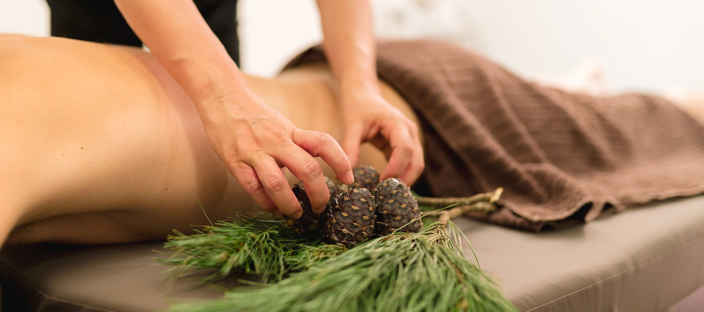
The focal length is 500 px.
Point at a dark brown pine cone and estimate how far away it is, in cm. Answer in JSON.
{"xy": [396, 207], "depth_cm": 49.5}
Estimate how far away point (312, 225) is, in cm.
51.3
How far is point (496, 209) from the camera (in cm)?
72.4
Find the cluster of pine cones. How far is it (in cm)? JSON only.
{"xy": [359, 209], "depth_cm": 48.1}
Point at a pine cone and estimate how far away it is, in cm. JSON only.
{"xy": [309, 216], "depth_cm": 51.3}
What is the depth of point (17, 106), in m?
0.448
